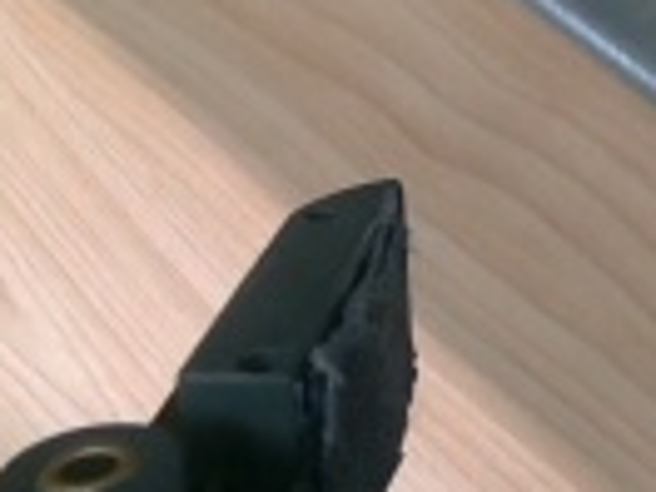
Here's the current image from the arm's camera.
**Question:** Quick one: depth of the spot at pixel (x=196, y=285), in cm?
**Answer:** 30.5cm

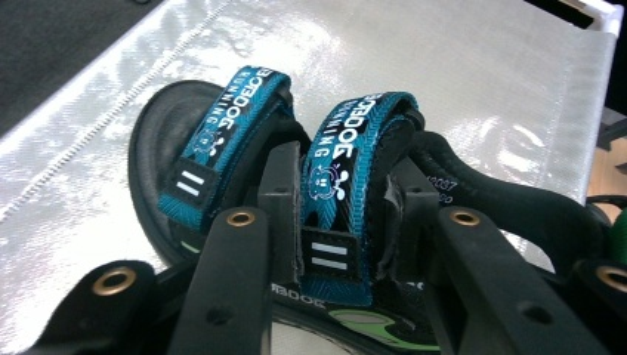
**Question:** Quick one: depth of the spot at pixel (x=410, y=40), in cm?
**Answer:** 21.1cm

